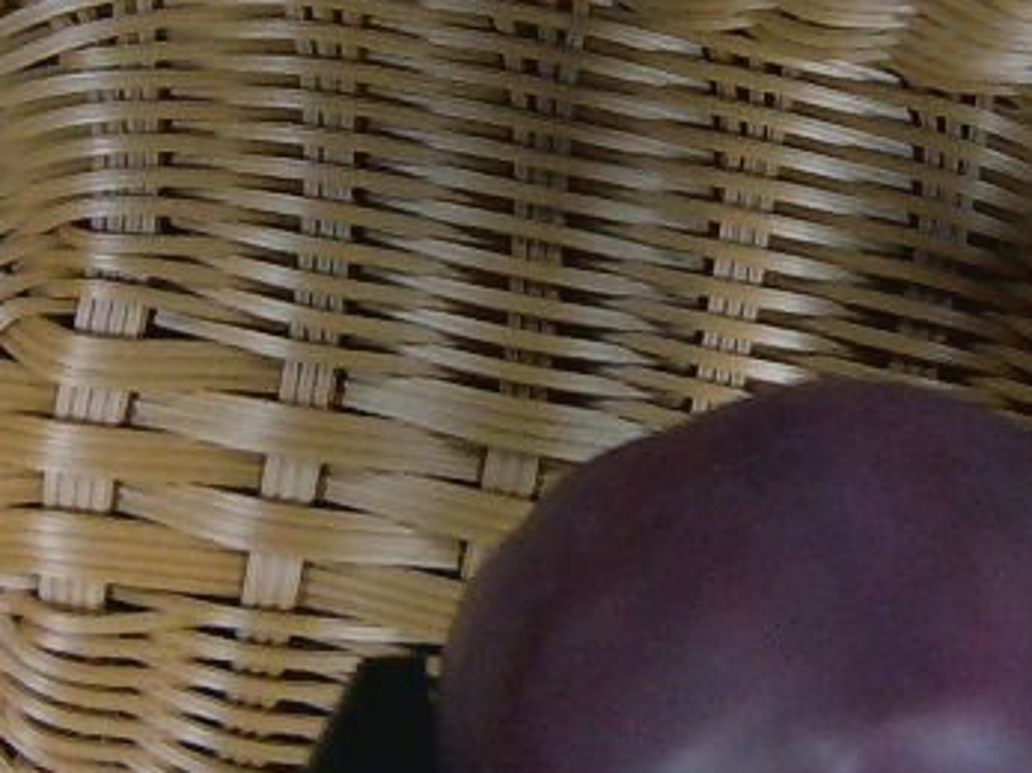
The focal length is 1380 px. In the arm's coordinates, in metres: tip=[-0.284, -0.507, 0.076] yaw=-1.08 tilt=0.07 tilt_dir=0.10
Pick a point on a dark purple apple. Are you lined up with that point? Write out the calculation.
Dark purple apple: pixel (837, 658)
Where the gripper would land: (759, 530)
Gap right in the image ≈ -0.001 m
Gap up in the image ≈ 0.022 m (as if seen from straight overhead; perspective puts the point's pixel below the landing spot)
Image right, in the arm's axes = (cos(yaw), sin(yaw)) = (cos(-1.08), sin(-1.08)) = (0.471, -0.882)
Image up, in the arm's axes = (-sin(yaw), cos(yaw)) = (0.882, 0.471)
Move = gap right × image right + gap up × image up = -0.001 × (0.471, -0.882) + 0.022 × (0.882, 0.471) = (0.019, 0.011) m
Goal = tip + move = (-0.284, -0.507) + (0.019, 0.011) = (-0.265, -0.496) m
Distance to move = √(0.019² + 0.011²) = 0.022 m
Lined up (within 0.02 m)? 0.022 ≥ 0.02, so no
